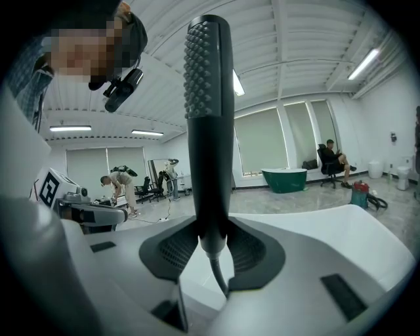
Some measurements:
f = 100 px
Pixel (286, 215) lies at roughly 0.69 meters from the camera.
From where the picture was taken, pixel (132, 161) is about 4.18 meters away.
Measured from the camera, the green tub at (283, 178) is 2.34 meters away.
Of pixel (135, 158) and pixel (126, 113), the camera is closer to pixel (126, 113).
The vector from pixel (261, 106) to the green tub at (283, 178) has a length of 2.61 meters.
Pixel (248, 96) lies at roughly 2.74 meters from the camera.
